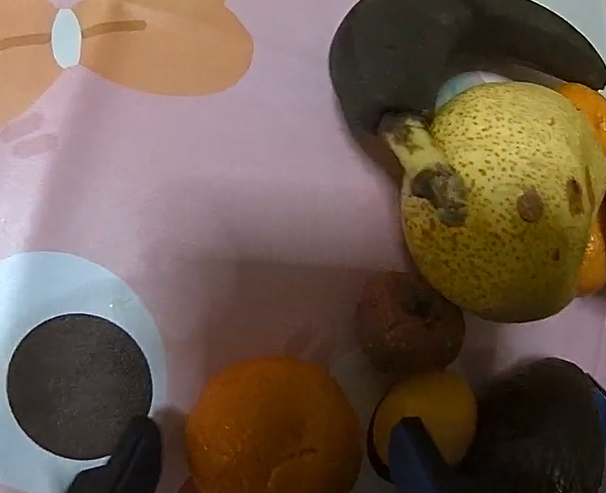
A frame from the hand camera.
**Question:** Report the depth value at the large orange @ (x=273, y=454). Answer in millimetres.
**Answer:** 97 mm

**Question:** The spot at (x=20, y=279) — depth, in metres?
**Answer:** 0.109 m

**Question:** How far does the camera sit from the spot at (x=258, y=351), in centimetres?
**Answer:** 13.4 cm

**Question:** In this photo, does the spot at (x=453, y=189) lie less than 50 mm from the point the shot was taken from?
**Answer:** no

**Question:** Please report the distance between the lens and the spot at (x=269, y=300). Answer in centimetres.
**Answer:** 13.6 cm

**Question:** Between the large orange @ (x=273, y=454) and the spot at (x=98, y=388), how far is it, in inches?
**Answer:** 2.1 in

